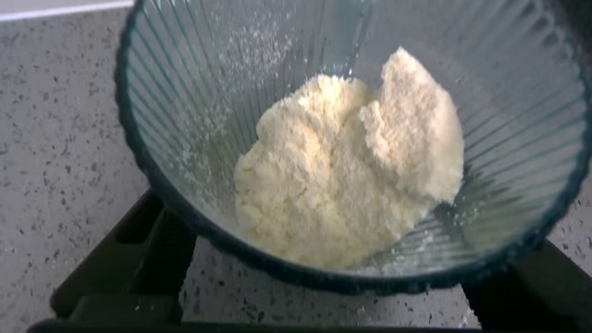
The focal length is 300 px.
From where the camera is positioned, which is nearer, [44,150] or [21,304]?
[21,304]

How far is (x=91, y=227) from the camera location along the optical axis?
0.476ft

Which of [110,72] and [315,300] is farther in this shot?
[110,72]

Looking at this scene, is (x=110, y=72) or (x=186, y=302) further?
(x=110, y=72)

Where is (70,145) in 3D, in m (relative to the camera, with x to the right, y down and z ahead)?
(-0.120, -0.011, 0.162)

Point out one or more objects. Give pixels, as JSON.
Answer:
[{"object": "cup", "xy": [185, 92]}]

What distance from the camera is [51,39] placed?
0.624 ft

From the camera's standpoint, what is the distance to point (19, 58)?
7.22 inches

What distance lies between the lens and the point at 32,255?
139 mm

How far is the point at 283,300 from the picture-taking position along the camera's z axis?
0.136 meters

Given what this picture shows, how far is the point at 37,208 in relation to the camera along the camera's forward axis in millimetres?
147

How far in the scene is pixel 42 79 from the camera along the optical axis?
0.584 feet

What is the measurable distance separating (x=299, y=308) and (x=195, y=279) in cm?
4.9

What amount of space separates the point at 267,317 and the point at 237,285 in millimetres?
20

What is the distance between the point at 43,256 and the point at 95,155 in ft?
0.176

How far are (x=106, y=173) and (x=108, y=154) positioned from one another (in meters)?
0.011

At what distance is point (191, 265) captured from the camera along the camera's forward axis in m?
0.141

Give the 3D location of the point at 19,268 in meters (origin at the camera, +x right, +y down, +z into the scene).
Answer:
(-0.124, 0.048, 0.136)
